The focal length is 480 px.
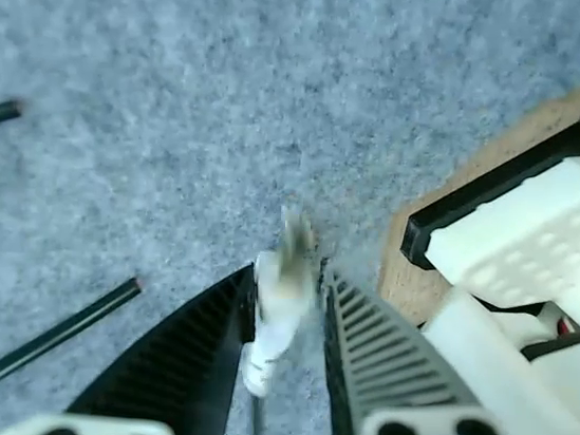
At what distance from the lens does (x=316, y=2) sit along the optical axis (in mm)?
99

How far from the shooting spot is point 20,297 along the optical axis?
11.5 centimetres

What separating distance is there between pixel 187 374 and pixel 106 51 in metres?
0.064

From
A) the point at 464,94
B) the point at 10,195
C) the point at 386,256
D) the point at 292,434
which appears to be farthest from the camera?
the point at 292,434

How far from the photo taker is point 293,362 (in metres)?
0.159

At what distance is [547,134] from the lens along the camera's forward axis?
14.1 centimetres

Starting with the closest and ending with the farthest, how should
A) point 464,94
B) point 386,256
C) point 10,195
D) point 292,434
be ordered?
point 10,195, point 464,94, point 386,256, point 292,434

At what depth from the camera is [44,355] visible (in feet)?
0.416

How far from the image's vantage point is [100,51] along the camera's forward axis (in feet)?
0.301

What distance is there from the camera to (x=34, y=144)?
9.7 centimetres

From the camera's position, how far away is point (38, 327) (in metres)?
0.121

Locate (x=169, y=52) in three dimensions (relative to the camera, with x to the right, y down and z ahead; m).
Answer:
(-0.024, -0.033, 0.096)

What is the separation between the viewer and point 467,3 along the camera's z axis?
0.109 meters

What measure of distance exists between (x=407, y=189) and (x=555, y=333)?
0.253 ft

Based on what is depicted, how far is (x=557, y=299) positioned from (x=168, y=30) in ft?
0.470

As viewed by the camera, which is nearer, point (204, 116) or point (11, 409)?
point (204, 116)

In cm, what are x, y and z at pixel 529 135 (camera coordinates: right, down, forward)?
(6.9, -2.4, 13.9)

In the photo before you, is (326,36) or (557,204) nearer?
(326,36)

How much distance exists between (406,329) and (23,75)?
0.091m

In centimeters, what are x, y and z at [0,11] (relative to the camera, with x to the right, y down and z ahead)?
(-5.1, -3.6, 8.4)

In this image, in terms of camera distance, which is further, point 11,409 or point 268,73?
point 11,409

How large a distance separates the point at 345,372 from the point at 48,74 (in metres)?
0.081

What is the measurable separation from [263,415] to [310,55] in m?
0.125
